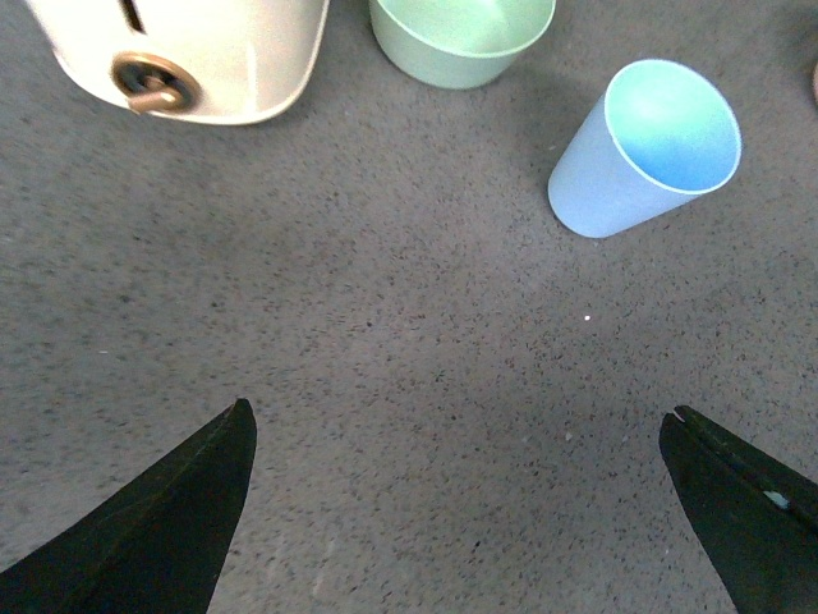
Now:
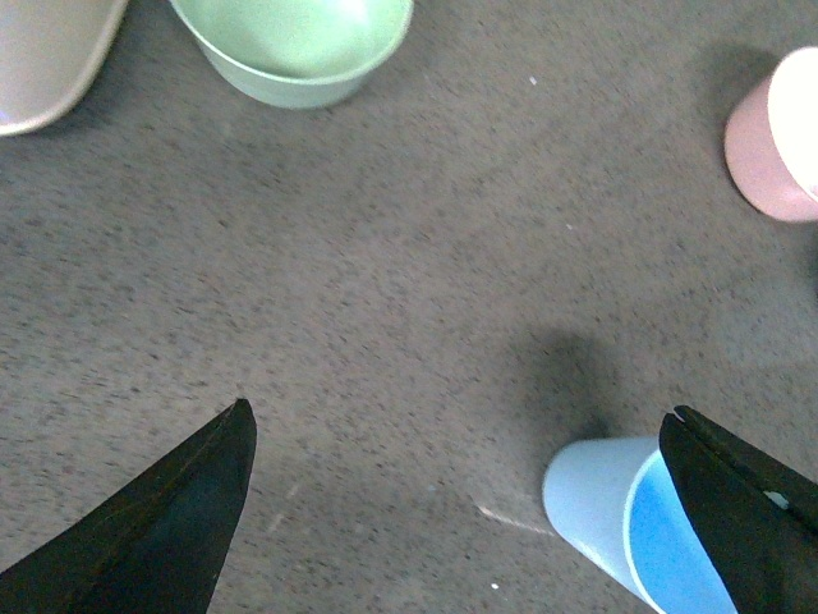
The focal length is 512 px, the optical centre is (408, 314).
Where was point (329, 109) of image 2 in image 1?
[482, 88]
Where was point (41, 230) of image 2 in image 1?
[279, 199]
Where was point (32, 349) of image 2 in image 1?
[286, 294]
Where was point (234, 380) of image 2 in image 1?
[447, 312]
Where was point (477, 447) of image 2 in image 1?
[654, 360]
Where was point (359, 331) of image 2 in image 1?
[539, 267]
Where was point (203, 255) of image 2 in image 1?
[405, 211]
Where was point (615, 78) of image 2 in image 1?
[707, 45]
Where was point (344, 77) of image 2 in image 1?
[515, 50]
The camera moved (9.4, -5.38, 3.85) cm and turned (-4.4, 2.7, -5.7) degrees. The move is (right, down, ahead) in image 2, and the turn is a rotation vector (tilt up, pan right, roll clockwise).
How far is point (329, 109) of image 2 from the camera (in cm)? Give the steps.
In image 1: (482, 88)
Lens distortion: small
Corrected for the turn = (482, 88) rotated by (4.4, -2.7, 5.7) degrees = (485, 49)
Shift in x = 485 − 329 = 156 px
Pixels from centre = 485 − 408 = 77 px
Depth = (focal length × move right − pixels from centre × move ahead) ÷ shift = (512 × 9.4 − 77 × 3.85) ÷ 156 = (4812.8 − 296.45) ÷ 156 = 4516.35 ÷ 156 = 29.0 cm
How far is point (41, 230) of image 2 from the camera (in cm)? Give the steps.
In image 1: (279, 199)
Lens distortion: small
Corrected for the turn = (279, 199) rotated by (4.4, -2.7, 5.7) degrees = (264, 141)
Shift in x = 264 − 41 = 223 px
Pixels from centre = 264 − 408 = -144 px
Depth = (focal length × move right − pixels from centre × move ahead) ÷ shift = (512 × 9.4 − (-144) × 3.85) ÷ 223 = (4812.8 − (-554.4)) ÷ 223 = 5367.2 ÷ 223 = 24.1 cm
